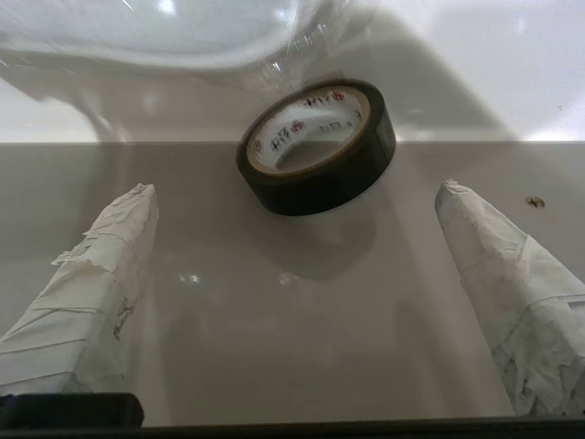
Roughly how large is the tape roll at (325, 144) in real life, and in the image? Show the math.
True size ≈ 6.6 cm
Endpoints: (245, 180), (389, 117)
Size in pixels = √((389 - 245)² + (180 - 117)²) = 157 px
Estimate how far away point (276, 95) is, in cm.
20.6
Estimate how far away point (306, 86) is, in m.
0.20
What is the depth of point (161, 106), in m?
0.21
